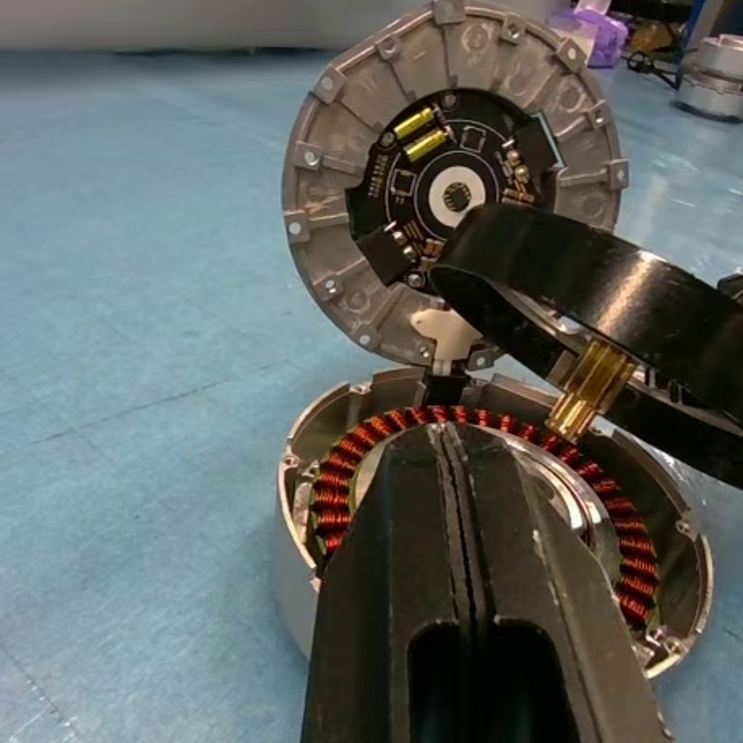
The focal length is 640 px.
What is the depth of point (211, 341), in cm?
22.3
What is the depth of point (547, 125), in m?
0.164
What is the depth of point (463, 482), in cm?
7.8
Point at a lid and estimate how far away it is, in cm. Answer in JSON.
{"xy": [464, 109], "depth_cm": 16.0}
